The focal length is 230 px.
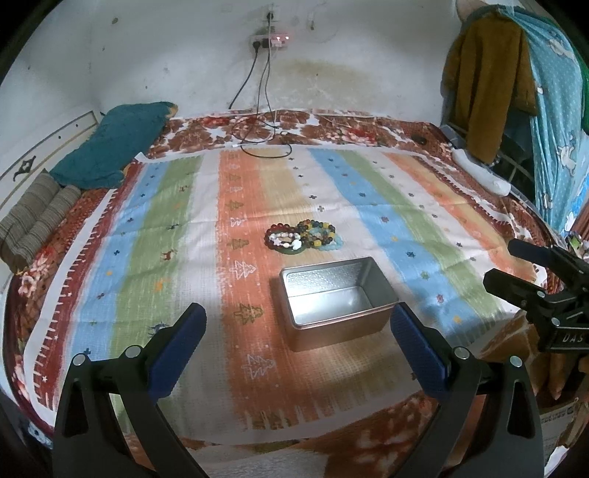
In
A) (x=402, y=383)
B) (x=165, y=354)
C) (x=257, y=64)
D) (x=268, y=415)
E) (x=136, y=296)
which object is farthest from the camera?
(x=257, y=64)

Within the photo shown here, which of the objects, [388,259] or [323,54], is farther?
[323,54]

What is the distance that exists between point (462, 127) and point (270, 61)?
1166mm

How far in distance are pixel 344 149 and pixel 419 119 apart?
779 millimetres

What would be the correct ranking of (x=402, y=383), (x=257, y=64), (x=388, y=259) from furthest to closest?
(x=257, y=64) > (x=388, y=259) > (x=402, y=383)

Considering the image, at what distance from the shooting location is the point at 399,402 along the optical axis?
208 millimetres

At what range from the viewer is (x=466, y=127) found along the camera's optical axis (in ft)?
3.088

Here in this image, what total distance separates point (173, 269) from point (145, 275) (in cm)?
5.6

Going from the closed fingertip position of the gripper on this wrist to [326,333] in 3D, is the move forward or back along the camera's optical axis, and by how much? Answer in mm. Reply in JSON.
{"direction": "forward", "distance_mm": 122}

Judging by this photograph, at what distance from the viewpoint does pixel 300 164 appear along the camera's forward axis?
691 mm

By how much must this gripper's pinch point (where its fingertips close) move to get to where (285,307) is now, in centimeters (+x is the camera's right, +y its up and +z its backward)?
(-1.5, -4.3, -13.6)

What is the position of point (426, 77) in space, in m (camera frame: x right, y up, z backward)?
(0.776, 1.006, -0.938)

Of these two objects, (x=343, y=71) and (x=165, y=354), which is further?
(x=343, y=71)

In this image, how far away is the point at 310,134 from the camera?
0.905 meters

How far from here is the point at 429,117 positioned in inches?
44.88

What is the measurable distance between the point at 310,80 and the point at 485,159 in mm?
996

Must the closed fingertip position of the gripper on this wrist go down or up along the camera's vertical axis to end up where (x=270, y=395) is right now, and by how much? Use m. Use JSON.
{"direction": "down", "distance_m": 0.143}

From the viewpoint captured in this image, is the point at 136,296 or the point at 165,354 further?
the point at 136,296

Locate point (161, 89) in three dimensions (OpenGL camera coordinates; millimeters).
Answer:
(-674, 750, -766)

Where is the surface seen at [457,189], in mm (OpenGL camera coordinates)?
(645, 218, -739)

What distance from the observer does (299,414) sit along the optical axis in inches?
7.98

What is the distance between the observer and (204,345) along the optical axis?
0.843 feet

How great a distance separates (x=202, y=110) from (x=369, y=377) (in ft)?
3.969

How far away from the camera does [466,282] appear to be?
376mm

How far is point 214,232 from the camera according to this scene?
423 millimetres

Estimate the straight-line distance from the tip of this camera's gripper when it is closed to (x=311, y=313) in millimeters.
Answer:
199

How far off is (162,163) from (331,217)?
0.608 meters
